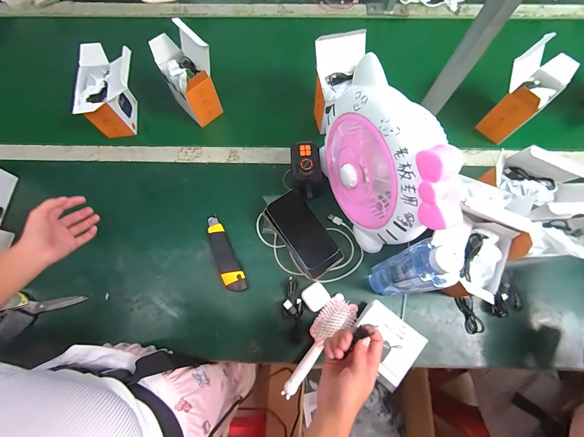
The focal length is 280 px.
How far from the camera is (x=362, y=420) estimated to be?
88.3cm

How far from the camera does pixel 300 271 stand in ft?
1.774

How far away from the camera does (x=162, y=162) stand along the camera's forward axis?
61.7 cm

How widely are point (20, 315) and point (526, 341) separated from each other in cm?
80.7

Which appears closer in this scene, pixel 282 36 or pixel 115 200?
pixel 115 200

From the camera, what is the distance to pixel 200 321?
0.526 m

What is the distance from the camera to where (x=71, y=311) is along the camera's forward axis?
1.706 feet

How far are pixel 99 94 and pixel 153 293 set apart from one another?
40.6 cm

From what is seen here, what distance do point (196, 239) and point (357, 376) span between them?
0.374 metres

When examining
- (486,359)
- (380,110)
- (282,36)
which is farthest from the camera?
(282,36)

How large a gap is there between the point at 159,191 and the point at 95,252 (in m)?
0.164

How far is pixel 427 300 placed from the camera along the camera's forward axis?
53.7 centimetres

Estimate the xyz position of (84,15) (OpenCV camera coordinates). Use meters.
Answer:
(-0.548, -0.535, 0.741)

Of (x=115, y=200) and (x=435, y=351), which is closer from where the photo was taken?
(x=435, y=351)

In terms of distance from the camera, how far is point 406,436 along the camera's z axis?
2.950 ft

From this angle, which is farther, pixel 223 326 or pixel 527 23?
pixel 527 23

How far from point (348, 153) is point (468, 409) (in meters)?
0.934

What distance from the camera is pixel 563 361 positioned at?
19.33 inches

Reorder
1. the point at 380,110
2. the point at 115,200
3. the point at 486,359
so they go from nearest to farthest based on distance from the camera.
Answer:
the point at 380,110 → the point at 486,359 → the point at 115,200

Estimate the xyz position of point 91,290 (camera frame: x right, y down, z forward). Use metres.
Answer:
(-0.377, 0.136, 0.529)

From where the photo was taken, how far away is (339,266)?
519 millimetres

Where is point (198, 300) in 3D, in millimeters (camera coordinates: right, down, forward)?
(-179, 156, 536)

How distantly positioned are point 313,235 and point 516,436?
2.012 feet
